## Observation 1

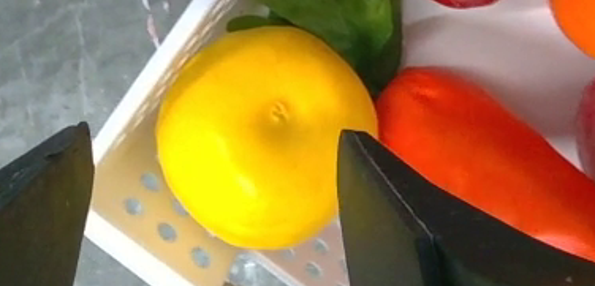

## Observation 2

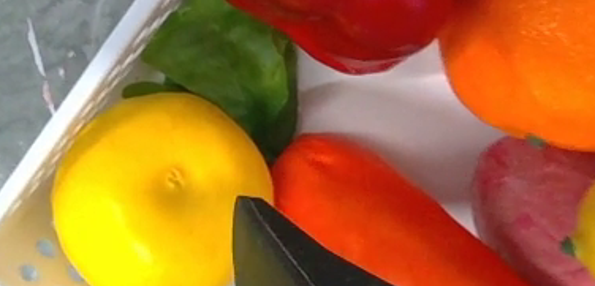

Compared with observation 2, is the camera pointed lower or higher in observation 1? lower
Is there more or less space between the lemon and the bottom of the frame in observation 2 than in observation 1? less
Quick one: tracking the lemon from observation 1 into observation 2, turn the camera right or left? left
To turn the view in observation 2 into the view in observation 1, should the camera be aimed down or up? down
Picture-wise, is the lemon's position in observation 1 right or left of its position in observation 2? right
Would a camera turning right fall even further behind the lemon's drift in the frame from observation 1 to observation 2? yes
